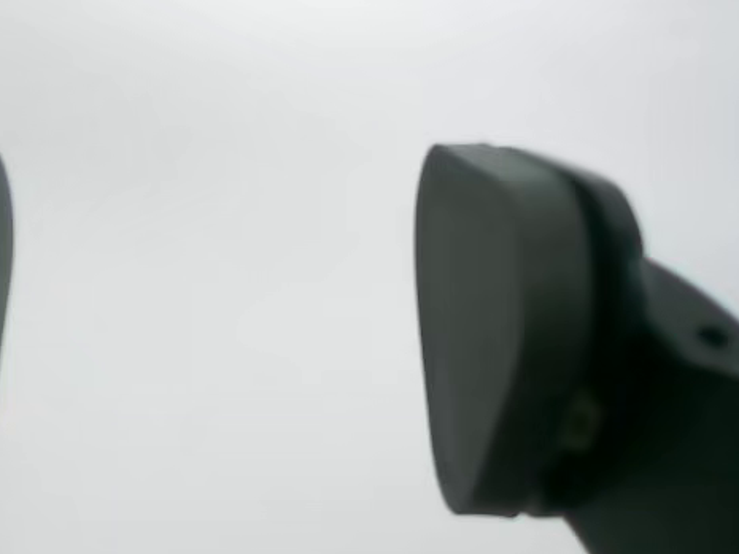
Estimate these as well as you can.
So how far away from us is the surface at (110, 356) in this picture, in inches? Digits only. -> 8.8
So how far away from us is the surface at (43, 473) in this picture, in inches? Digits only. -> 8.4
So how far away from us is the surface at (210, 27) in this picture, in inches? Digits only. -> 10.3
So how far away from us is the surface at (181, 532) in this picture, in inches? Digits only. -> 8.1
So how far away from us is the surface at (566, 227) in this picture, in inches? Digits only. -> 3.2
